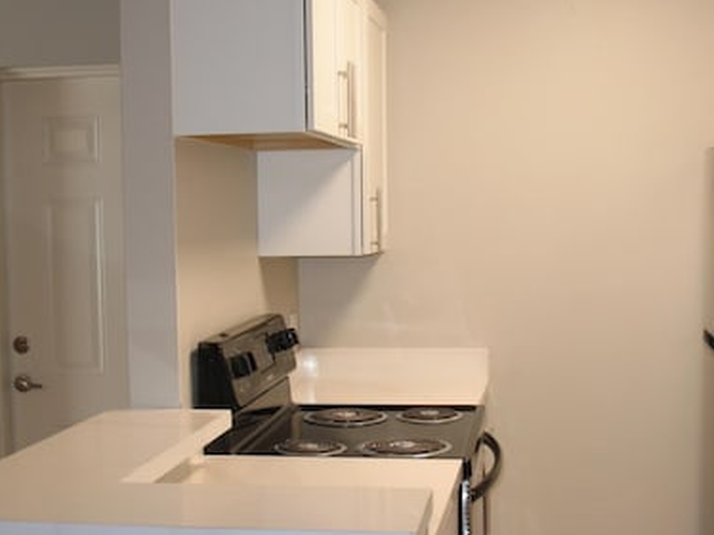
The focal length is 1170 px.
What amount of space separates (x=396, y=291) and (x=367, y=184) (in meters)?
0.59

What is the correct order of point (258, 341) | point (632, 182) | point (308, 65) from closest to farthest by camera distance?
point (308, 65), point (258, 341), point (632, 182)

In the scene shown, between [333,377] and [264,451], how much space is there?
1.19 m

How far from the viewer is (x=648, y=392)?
3857 mm

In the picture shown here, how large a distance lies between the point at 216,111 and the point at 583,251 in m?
1.61

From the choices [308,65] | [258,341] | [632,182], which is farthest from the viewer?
[632,182]

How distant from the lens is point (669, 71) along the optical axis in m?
3.80

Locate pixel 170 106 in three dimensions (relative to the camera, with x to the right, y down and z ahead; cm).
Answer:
(-42, -36, 270)

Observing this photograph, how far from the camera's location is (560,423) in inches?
154

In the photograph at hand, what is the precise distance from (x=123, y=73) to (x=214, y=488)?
3.86ft

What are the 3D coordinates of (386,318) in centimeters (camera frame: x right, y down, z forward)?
(10, 17, 398)

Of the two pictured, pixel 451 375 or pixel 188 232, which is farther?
pixel 451 375

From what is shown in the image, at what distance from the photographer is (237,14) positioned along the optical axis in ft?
8.82

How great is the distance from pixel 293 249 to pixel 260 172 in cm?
25

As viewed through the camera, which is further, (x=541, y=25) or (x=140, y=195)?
(x=541, y=25)

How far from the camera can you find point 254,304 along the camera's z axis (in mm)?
3468

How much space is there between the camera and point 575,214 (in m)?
3.86

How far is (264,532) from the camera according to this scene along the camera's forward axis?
5.48ft

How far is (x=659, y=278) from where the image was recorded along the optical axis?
3.82 metres

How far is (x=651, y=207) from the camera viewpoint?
3.82 metres

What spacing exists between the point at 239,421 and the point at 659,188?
5.60 feet

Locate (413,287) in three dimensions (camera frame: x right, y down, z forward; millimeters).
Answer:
(190, 68, 3956)
